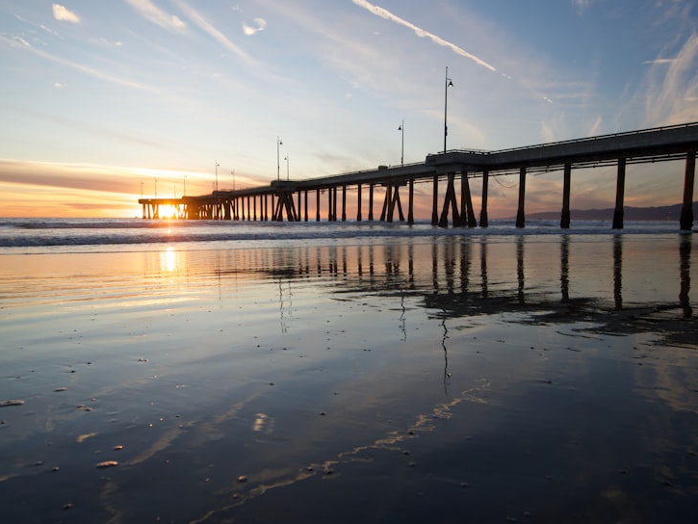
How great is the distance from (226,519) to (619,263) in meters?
14.5

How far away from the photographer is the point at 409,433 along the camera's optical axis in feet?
9.57

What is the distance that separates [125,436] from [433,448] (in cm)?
198

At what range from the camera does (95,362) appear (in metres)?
4.63

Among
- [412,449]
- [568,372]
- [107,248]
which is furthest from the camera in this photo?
[107,248]

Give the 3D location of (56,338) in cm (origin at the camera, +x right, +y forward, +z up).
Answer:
(-352, 561, -93)

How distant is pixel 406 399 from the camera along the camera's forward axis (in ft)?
11.5

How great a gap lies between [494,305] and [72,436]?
6.05 metres

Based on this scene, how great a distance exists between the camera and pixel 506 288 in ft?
30.1

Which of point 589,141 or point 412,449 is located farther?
point 589,141

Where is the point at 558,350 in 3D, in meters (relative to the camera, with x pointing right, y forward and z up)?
(2.24, 4.78, -0.94)

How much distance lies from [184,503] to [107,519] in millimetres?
330

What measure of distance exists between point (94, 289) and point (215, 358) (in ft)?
20.3

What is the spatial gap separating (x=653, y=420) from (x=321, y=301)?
553cm

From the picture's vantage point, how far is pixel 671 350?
4679 millimetres

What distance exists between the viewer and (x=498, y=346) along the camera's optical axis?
500 centimetres

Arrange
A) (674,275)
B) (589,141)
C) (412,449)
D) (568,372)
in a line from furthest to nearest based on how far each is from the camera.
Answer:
(589,141)
(674,275)
(568,372)
(412,449)

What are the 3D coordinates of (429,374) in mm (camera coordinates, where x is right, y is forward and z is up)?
(734, 4089, -1015)

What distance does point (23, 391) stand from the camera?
12.7 feet

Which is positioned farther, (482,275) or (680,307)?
(482,275)

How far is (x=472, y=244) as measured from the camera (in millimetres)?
24295

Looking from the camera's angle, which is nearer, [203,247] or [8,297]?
[8,297]

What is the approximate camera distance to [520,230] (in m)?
44.5
